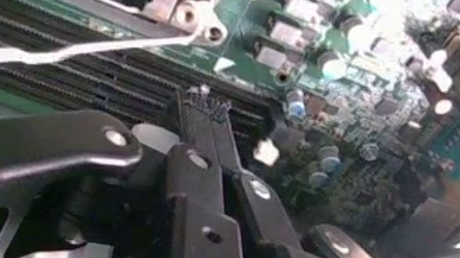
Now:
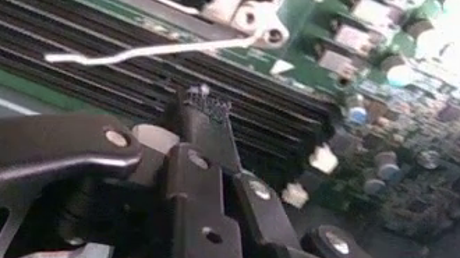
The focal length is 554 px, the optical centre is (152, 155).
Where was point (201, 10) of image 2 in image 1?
[142, 9]
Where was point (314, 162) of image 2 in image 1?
[257, 155]
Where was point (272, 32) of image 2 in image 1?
[212, 30]
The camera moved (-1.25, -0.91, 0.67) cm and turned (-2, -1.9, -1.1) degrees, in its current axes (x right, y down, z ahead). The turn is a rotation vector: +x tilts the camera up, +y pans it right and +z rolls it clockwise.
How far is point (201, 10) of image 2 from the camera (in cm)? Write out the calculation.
Match in image 1: (142, 9)
Lens distortion: small
With the camera's turn undone = (142, 9) rotated by (2, 1.9, 1.1) degrees = (163, -12)
Disparity in x = 163 - 201 = -38 px
Pixels from centre = 163 - 152 = 11 px
Depth = (focal length · move right - pixels from centre · move ahead) / disparity = (554 · (-1.25) - 11 · 0.67) / (-38) = (-692.5 - 7.37) / (-38) = -699.87 / (-38) = 18.4 cm
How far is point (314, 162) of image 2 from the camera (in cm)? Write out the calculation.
Match in image 1: (257, 155)
Lens distortion: small
With the camera's turn undone = (257, 155) rotated by (2, 1.9, 1.1) degrees = (276, 138)
Disparity in x = 276 - 314 = -38 px
Pixels from centre = 276 - 152 = 124 px
Depth = (focal length · move right - pixels from centre · move ahead) / disparity = (554 · (-1.25) - 124 · 0.67) / (-38) = (-692.5 - 83.08) / (-38) = -775.58 / (-38) = 20.4 cm
